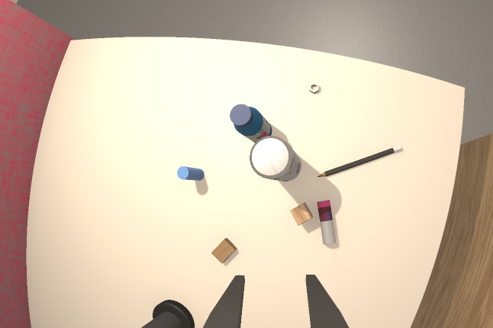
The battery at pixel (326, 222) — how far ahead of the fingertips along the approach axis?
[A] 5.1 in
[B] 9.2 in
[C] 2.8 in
[B] 9.2 in
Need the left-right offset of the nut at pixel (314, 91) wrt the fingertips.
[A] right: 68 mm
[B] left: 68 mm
[A] right: 68 mm
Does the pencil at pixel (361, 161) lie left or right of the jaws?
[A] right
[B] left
[A] right
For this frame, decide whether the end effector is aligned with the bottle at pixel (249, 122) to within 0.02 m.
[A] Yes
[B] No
[B] No
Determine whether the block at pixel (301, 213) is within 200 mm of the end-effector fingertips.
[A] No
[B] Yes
[A] No
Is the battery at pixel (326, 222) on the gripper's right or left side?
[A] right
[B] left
[A] right
